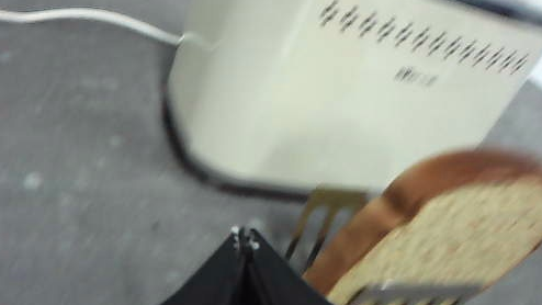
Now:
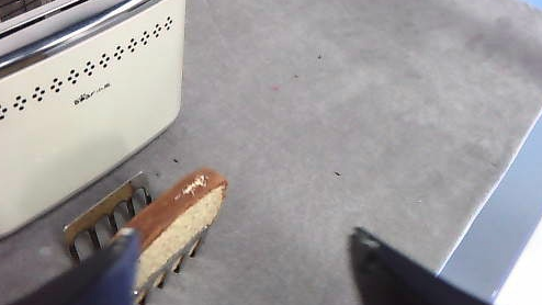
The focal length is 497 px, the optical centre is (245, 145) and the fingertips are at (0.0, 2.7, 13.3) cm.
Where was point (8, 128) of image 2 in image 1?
[338, 46]
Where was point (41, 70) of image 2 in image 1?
[408, 3]
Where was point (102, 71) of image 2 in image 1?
[442, 58]
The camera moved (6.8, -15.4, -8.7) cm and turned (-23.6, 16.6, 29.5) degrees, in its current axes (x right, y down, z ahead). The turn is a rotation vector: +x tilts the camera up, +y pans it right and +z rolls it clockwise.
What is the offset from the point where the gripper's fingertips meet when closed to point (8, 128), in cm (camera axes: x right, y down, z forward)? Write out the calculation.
Match in image 1: (338, 46)
Lens distortion: small
With the camera's turn undone = (338, 46) rotated by (23.6, -16.6, -29.5) degrees = (67, -196)
Disparity in y = -196 - 128 = -324 px
Pixels from centre = -196 - 145 = -341 px
Depth = (focal length * move down - pixels from centre * move ahead) / disparity = (497 * (-15.4) - (-341) * (-8.7)) / (-324) = (-7653.8 - 2966.7) / (-324) = -10620.5 / (-324) = 32.8 cm
Right of the camera = (x - centre x) * depth / focal length = (8 - 245) * 32.8 / 497 = -15.6 cm
Down from the camera = (y - centre y) * depth / focal length = (128 - 145) * 32.8 / 497 = -1.1 cm
From the fingertips = (right, down, depth) - fingertips = (-15.6, -1.1, 32.8) - (0.0, 2.7, 13.3) = (-15.6, -3.8, 19.5) cm
Would closing now pinch that exact spot? no
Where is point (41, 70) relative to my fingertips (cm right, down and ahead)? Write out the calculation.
Match in image 1: (408, 3)
Lens distortion: small
With the camera's turn undone = (408, 3) rotated by (23.6, -16.6, -29.5) degrees = (114, -291)
Disparity in y = -291 - 70 = -361 px
Pixels from centre = -291 - 145 = -436 px
Depth = (focal length * move down - pixels from centre * move ahead) / disparity = (497 * (-15.4) - (-436) * (-8.7)) / (-361) = (-7653.8 - 3793.2) / (-361) = -11447 / (-361) = 31.7 cm
Right of the camera = (x - centre x) * depth / focal length = (41 - 245) * 31.7 / 497 = -13.0 cm
Down from the camera = (y - centre y) * depth / focal length = (70 - 145) * 31.7 / 497 = -4.8 cm
From the fingertips = (right, down, depth) - fingertips = (-13.0, -4.8, 31.7) - (0.0, 2.7, 13.3) = (-13.0, -7.5, 18.4) cm
Would closing now pinch that exact spot? no
